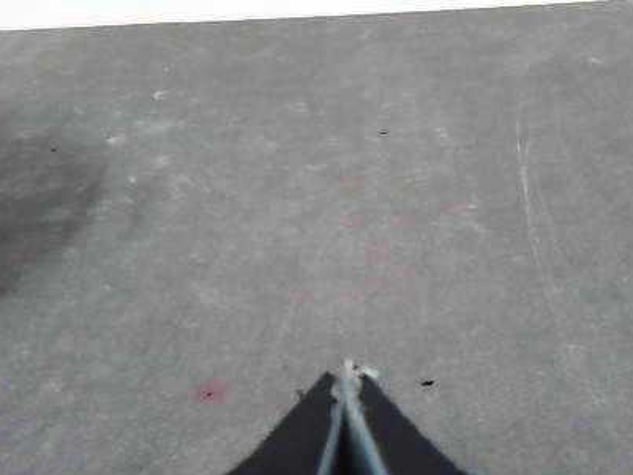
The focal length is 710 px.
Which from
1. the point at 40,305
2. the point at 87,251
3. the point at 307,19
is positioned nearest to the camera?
the point at 40,305

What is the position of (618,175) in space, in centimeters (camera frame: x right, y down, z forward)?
(18.0, -3.7, 41.9)

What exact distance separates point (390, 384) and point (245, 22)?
0.52m

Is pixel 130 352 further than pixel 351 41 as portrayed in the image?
No

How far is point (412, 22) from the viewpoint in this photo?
2.277 feet

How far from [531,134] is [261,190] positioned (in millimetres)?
186

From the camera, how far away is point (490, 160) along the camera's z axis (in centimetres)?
44.4

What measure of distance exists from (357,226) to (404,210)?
0.03 metres

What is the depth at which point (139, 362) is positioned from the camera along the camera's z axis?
0.31m

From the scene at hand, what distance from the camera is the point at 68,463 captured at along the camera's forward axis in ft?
0.87

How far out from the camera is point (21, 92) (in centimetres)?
58.5

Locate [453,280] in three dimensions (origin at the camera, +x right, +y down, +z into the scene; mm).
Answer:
(67, 21, 343)

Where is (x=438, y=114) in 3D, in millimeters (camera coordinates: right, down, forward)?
(87, -88, 507)

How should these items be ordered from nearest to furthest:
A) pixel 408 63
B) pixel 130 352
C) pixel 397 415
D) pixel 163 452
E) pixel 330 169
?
pixel 397 415 → pixel 163 452 → pixel 130 352 → pixel 330 169 → pixel 408 63

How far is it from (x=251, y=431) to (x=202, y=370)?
0.04 m

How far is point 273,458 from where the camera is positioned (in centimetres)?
9.2

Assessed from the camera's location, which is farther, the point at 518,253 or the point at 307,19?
the point at 307,19

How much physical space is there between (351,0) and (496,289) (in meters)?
0.46

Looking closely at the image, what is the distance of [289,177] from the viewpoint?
0.44 m

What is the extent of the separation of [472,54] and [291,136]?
21.3cm

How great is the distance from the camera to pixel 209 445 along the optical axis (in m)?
0.27

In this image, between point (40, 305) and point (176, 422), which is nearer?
point (176, 422)

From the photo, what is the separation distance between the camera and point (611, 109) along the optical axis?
0.50 m
